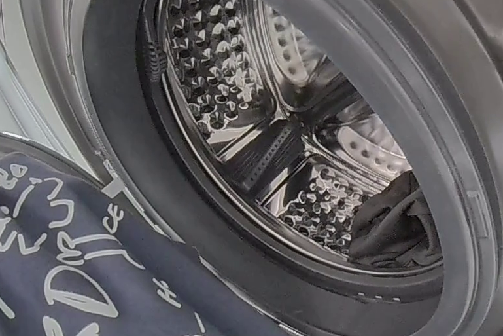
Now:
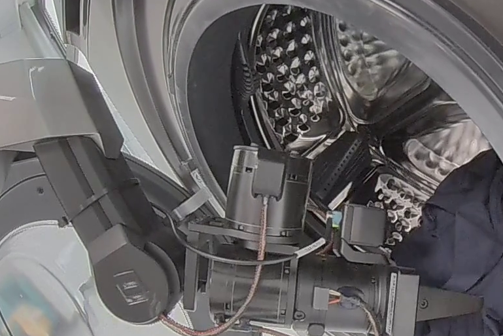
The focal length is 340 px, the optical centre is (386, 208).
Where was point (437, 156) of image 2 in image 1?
[372, 144]
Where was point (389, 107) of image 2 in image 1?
[320, 93]
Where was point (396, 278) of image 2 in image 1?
moved
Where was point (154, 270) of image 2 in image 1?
moved
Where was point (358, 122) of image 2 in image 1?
[290, 110]
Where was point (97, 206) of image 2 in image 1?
moved
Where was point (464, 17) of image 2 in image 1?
out of view
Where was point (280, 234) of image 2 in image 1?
moved
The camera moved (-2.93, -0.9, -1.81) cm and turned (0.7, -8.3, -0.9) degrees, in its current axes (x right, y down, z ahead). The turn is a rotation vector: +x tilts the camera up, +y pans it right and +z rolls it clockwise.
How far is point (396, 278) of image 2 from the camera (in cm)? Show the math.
Same point in image 1: it moved, so can't triangulate
Depth: about 21.2 cm
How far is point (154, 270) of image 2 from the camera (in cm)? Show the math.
Same point in image 1: it moved, so can't triangulate
Depth: about 17.4 cm
